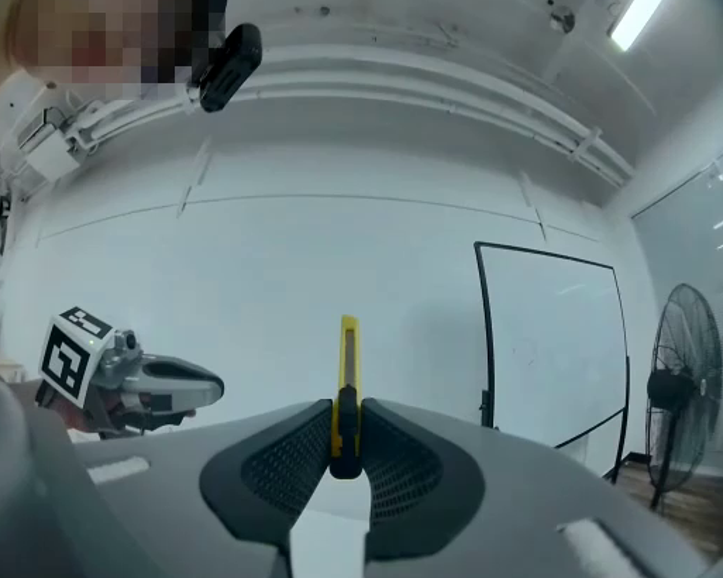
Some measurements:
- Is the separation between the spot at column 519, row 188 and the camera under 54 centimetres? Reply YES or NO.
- NO
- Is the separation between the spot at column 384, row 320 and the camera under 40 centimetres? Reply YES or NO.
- NO
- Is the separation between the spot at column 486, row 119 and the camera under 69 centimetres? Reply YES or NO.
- NO
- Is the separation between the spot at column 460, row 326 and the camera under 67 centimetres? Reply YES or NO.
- NO
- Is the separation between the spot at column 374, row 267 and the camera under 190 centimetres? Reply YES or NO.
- YES
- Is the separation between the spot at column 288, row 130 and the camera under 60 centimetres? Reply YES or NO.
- NO
